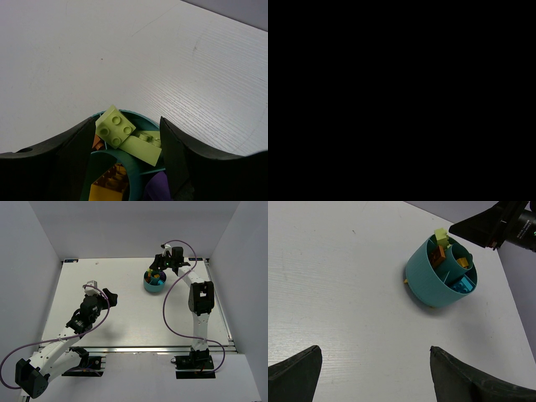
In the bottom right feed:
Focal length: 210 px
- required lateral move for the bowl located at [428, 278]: right
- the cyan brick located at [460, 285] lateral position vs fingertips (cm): right: 17.3
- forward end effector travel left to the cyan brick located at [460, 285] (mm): 271
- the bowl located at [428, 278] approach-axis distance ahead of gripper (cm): 26.1
